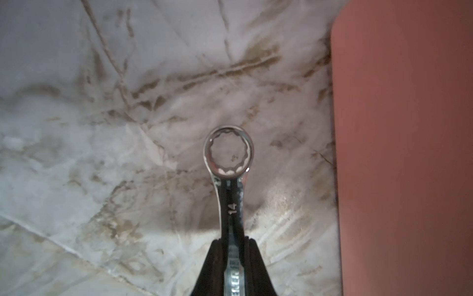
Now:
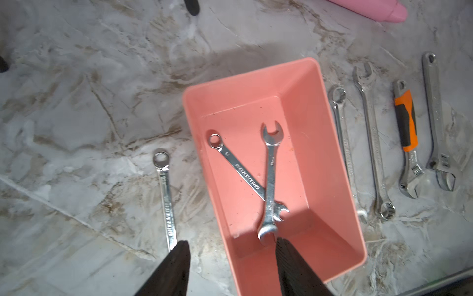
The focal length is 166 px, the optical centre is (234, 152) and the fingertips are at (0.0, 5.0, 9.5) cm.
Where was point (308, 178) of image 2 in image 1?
out of view
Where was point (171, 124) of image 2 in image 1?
[252, 42]
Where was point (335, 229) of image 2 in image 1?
out of view
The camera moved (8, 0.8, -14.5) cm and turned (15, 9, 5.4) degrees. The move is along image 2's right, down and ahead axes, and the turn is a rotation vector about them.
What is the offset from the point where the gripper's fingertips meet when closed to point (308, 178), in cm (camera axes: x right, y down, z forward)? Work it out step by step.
In image 1: out of view, so can't triangulate
Estimated depth ≈ 25.2 cm
Right of the camera ≈ 11.3 cm
Down from the camera ≈ 3.6 cm
Offset = (right, down, depth) - fingertips = (11.3, 3.6, 25.2) - (0.0, 5.0, 9.5) = (11.3, -1.4, 15.7) cm
Between the fingers? no
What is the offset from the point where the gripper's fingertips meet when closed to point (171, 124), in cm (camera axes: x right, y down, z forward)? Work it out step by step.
In image 1: (252, 42)
Lens distortion: small
Without the rotation = (252, 42) rotated by (-15, -9, -5.4) degrees = (218, 96)
Disparity in x = 218 - 171 = 47 px
Pixels from centre = 218 - 234 = -16 px
Depth = (focal length × move right - pixels from centre × move ahead) / disparity = (166 × 8 - (-16) × (-14.5)) / 47 = (1328 - 232) / 47 = 1096 / 47 = 23.3 cm
Right of the camera ≈ -8.9 cm
Down from the camera ≈ -3.7 cm
Offset = (right, down, depth) - fingertips = (-8.9, -3.7, 23.3) - (0.0, 5.0, 9.5) = (-8.9, -8.7, 13.8) cm
Between the fingers? no
